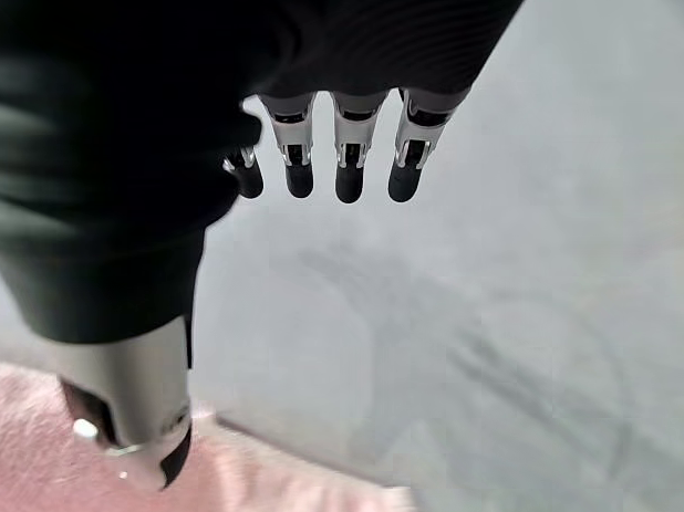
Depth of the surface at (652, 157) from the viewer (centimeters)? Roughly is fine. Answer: 35 cm.
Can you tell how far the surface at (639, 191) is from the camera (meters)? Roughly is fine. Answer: 0.34 m.
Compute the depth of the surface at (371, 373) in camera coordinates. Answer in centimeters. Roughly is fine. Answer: 24 cm.
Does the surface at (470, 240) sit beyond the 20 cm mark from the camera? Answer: Yes.
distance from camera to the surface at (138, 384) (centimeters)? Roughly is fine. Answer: 9 cm.
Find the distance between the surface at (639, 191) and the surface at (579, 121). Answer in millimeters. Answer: 91 mm.
